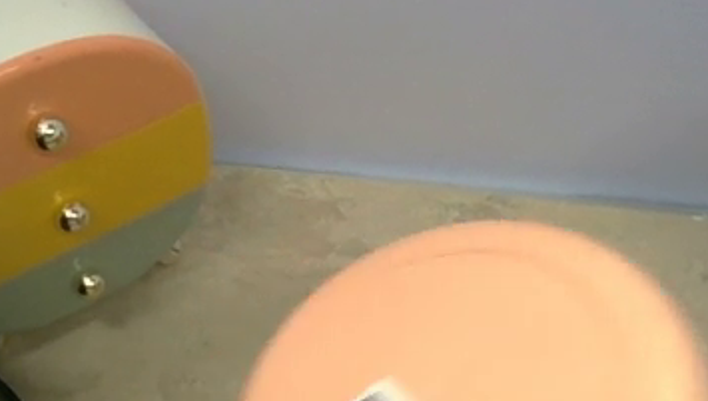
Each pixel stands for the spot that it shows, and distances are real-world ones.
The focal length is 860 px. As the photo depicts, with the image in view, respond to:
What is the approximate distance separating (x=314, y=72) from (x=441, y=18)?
113mm

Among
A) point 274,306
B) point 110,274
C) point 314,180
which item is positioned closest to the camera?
point 110,274

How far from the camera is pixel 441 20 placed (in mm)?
682

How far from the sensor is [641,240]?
76.8cm

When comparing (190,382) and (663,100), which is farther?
(663,100)

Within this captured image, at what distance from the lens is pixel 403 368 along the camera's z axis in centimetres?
34.0

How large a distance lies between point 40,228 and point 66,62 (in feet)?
0.392

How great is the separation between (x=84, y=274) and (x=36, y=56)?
18.4 centimetres

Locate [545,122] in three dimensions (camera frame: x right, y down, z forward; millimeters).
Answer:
(160, -64, 750)

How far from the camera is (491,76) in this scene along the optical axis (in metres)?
0.717

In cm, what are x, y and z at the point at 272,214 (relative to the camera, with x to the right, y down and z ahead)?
(-7.2, 1.3, 74.6)

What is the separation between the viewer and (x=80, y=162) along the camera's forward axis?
538 mm

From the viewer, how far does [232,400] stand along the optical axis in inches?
24.79

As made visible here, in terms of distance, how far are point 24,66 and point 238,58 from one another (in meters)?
0.255

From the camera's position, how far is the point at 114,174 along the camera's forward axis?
1.850 ft

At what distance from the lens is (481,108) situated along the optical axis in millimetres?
740

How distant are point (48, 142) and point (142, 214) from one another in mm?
117

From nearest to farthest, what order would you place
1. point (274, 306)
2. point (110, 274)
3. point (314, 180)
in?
point (110, 274) → point (274, 306) → point (314, 180)

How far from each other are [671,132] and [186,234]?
0.419 meters

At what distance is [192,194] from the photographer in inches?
25.08

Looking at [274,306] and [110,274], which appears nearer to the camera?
[110,274]

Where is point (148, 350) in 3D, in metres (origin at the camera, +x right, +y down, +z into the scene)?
(-0.160, 0.116, 0.649)

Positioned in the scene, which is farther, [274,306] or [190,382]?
[274,306]
